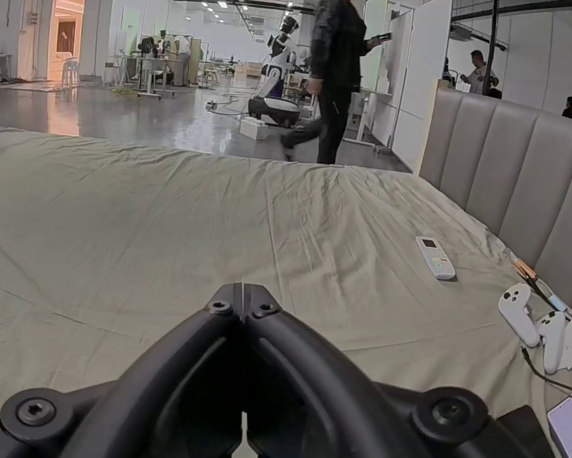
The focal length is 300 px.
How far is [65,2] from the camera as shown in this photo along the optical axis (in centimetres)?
427.4

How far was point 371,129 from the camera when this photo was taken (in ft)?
14.234

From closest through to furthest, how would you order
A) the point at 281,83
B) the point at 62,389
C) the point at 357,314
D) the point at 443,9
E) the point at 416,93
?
the point at 62,389
the point at 357,314
the point at 443,9
the point at 416,93
the point at 281,83

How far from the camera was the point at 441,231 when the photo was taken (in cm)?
71.4

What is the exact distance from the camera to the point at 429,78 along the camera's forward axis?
96.48 inches

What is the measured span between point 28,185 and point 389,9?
4277 millimetres

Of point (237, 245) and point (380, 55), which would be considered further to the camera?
point (380, 55)

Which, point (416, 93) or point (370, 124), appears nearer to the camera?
point (416, 93)

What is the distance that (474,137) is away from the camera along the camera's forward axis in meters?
0.782

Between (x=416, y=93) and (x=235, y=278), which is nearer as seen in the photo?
(x=235, y=278)

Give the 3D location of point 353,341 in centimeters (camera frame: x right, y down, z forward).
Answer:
(9.4, 15.6, 39.8)

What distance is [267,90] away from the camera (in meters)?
3.820

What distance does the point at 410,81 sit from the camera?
9.600 feet

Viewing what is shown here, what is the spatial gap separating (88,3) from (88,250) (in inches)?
297.89

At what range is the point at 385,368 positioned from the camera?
1.185 feet

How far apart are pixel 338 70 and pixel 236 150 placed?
1303 millimetres

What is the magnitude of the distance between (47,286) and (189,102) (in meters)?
5.116

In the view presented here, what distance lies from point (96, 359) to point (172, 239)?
0.273 metres

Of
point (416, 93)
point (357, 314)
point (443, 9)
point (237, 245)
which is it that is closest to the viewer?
point (357, 314)

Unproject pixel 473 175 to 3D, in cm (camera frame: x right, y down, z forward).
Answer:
(56.7, -12.7, 79.6)

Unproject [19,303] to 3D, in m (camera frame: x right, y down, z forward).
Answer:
(-0.342, 0.125, 0.292)

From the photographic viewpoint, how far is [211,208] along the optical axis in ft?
2.132

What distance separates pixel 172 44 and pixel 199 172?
21.105 ft
